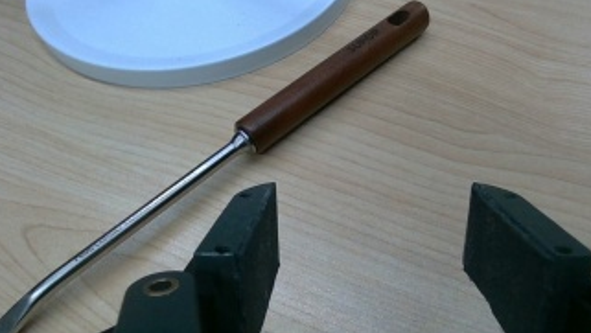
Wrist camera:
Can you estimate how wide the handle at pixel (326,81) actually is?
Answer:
0.016 m wide.
